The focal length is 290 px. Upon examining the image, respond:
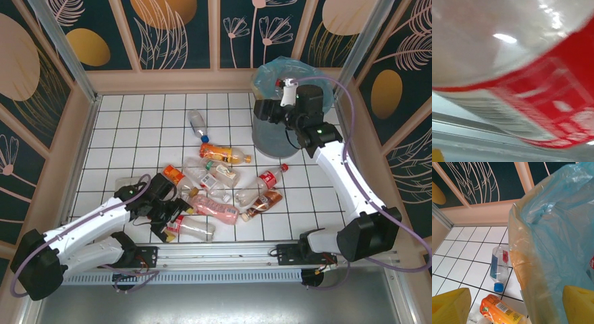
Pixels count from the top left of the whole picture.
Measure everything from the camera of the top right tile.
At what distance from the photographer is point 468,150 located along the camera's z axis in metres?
0.23

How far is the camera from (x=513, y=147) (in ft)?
0.77

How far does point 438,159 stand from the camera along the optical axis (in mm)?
98

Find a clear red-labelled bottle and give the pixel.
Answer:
[557,50]

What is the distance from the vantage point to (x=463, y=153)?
23.1 cm

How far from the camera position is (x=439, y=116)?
0.18 metres
